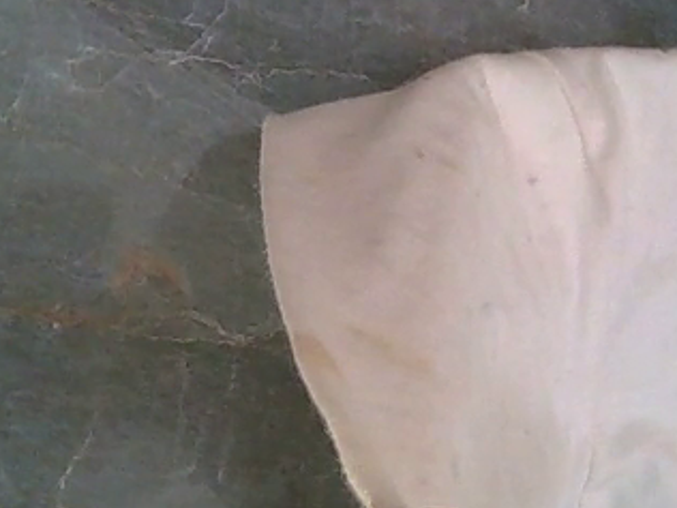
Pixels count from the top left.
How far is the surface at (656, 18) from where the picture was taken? 10.5 in.
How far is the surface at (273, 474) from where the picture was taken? 9.1 in.
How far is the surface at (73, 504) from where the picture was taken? 8.5 in.
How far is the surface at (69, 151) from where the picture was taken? 8.4 in.
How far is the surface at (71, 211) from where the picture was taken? 8.4 in.
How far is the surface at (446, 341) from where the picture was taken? 8.2 in.
